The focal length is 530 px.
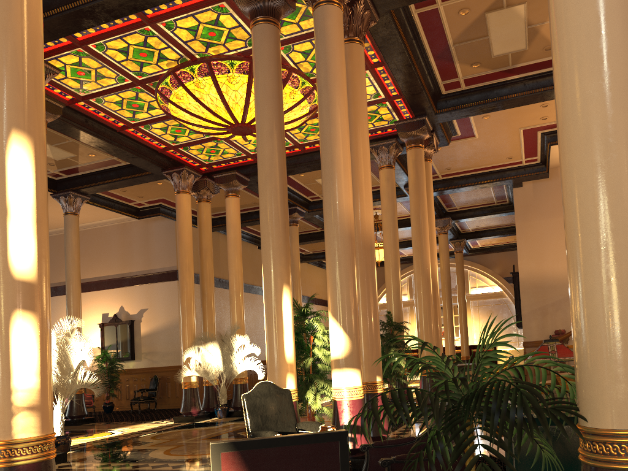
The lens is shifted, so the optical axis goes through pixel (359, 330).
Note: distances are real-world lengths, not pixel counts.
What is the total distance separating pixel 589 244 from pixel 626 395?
0.58m

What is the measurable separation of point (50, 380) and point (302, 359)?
3.83 metres

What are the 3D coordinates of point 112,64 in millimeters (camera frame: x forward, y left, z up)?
(8502, 3942, 4248)

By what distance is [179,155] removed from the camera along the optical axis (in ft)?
40.7

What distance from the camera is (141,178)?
42.4ft

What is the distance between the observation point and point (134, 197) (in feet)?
49.9

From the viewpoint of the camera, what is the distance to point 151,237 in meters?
17.1

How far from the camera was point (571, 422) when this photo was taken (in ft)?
6.81

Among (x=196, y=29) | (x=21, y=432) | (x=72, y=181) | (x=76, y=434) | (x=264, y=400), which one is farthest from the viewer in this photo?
(x=72, y=181)

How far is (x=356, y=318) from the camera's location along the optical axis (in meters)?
6.06

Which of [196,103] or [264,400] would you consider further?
[196,103]

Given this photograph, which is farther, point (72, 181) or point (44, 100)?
point (72, 181)

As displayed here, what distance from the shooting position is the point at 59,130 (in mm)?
10114

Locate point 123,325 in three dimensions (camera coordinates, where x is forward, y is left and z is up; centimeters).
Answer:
(1729, 754, 17)

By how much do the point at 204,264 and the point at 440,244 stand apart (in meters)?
8.92

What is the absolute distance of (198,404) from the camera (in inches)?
485

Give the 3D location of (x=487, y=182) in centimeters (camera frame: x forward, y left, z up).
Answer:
(1516, -369, 421)

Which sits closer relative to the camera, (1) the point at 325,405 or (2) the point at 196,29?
(2) the point at 196,29

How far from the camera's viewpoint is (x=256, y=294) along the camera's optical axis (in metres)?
21.5

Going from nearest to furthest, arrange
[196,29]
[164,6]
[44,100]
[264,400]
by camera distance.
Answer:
[44,100] → [264,400] → [164,6] → [196,29]

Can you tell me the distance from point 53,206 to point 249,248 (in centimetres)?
717

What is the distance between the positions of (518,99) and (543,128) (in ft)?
8.45

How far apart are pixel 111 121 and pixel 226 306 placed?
371 inches
